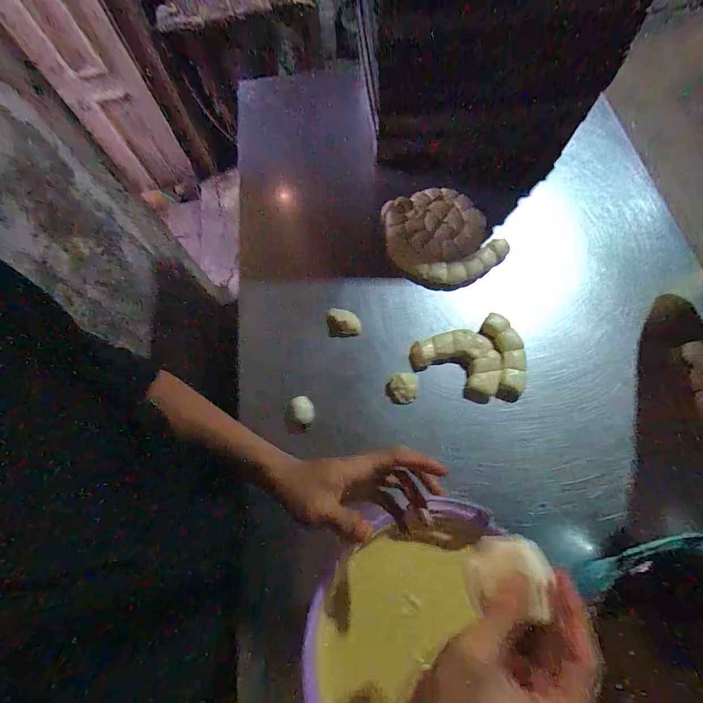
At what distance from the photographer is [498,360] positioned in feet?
1.840

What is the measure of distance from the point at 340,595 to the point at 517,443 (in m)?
0.347

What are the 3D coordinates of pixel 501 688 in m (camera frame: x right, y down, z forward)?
(0.096, 0.215, 0.210)

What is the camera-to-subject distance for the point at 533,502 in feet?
1.643

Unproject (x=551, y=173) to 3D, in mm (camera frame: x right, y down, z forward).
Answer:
(450, -400, 739)

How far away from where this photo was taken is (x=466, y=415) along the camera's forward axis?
55.7cm

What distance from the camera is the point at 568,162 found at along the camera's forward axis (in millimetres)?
711

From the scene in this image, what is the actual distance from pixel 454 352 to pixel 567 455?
237mm

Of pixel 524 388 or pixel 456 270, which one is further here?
pixel 456 270

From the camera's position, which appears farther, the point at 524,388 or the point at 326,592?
the point at 524,388

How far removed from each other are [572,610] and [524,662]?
45mm

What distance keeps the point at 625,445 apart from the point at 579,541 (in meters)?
0.173

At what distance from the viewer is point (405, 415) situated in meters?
0.572

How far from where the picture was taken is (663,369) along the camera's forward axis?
576mm

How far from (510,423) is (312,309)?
0.384 metres

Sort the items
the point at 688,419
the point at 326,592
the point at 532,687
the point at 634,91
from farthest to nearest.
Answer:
the point at 634,91 → the point at 688,419 → the point at 326,592 → the point at 532,687

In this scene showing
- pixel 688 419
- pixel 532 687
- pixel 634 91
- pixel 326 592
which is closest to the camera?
pixel 532 687

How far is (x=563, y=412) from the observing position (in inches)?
21.55

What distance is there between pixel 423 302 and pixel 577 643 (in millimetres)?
498

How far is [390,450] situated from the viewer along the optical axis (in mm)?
311

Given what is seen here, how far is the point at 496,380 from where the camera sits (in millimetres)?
558

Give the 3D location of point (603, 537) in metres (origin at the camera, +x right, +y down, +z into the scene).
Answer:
(0.366, 0.271, 0.478)

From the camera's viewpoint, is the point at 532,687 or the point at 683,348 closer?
the point at 532,687
